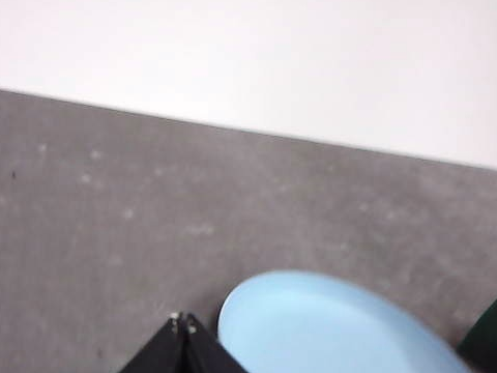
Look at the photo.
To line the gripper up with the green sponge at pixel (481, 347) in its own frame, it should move 26.0 cm right and 16.4 cm down.
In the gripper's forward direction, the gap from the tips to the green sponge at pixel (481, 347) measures 23.6 cm.
